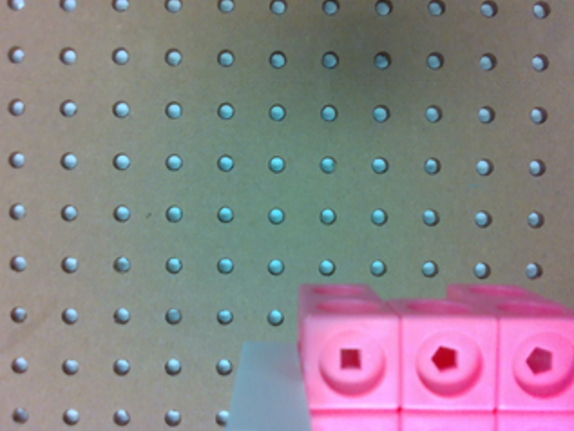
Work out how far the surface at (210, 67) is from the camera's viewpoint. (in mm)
269 mm.
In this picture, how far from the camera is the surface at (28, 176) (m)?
0.272 m.
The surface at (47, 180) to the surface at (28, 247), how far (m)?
0.034 m.
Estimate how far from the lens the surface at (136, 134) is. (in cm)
27.1 cm.
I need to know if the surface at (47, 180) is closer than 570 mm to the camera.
Yes.
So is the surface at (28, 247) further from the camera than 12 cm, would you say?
Yes.
